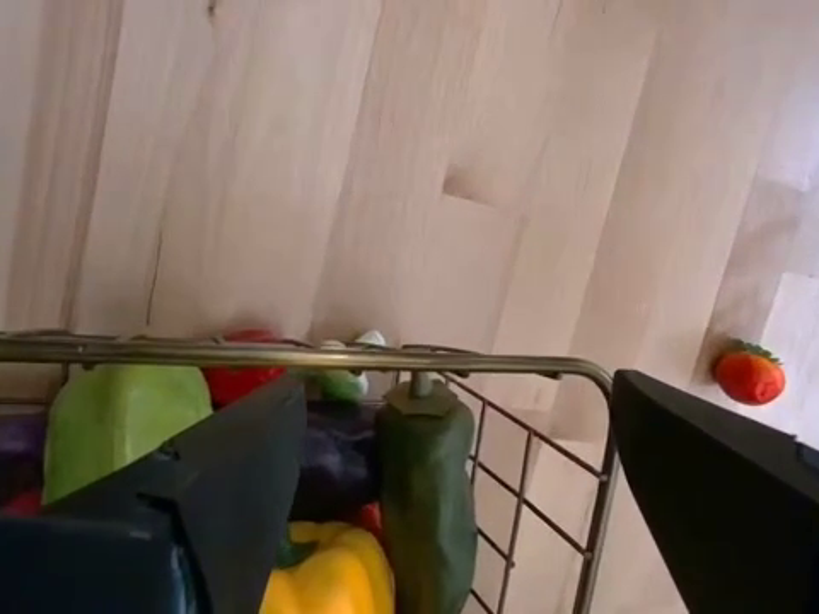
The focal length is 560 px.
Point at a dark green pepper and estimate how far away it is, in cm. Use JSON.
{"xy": [424, 420], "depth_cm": 19.3}
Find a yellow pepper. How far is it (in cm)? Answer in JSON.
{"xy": [331, 572], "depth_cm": 19.0}
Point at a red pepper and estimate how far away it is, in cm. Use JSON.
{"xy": [234, 382], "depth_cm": 22.3}
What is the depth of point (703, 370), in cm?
34.1
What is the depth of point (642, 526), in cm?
35.4
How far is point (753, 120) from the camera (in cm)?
31.2
